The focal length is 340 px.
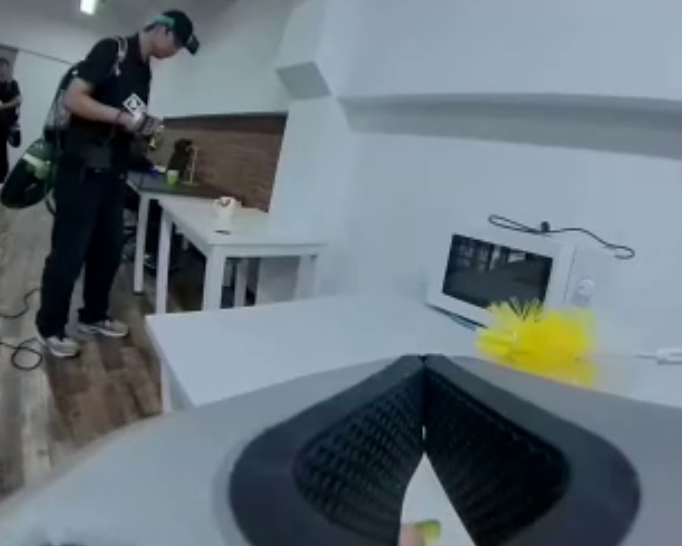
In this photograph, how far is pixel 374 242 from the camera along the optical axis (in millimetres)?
1663

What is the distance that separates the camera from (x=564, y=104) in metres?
0.895

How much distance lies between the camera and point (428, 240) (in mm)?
1429

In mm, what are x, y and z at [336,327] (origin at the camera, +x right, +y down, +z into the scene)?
(-10, 114, 723)

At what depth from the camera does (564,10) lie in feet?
2.467

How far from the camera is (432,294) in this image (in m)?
0.880

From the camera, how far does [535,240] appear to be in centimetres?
66.1

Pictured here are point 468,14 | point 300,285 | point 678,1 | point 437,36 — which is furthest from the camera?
point 300,285

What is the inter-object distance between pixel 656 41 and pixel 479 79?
64.2cm

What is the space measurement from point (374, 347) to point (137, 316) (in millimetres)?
1901

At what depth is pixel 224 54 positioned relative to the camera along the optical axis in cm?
281.2

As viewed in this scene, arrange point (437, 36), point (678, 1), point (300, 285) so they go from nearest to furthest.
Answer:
point (678, 1)
point (437, 36)
point (300, 285)

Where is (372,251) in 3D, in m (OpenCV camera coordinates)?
(0.152, -0.103, 1.679)

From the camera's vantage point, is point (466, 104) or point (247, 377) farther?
point (466, 104)

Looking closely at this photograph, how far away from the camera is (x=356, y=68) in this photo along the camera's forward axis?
1491mm

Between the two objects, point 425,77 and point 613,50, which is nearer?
point 613,50

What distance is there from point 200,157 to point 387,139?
2.449 m

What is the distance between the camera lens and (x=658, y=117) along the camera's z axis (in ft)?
2.301

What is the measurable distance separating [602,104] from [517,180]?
0.420m

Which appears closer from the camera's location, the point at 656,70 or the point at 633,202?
the point at 656,70

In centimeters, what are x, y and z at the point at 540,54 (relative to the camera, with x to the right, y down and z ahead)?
(66.5, -73.3, 85.2)

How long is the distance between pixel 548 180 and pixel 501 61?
0.483m

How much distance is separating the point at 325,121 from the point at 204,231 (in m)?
0.807
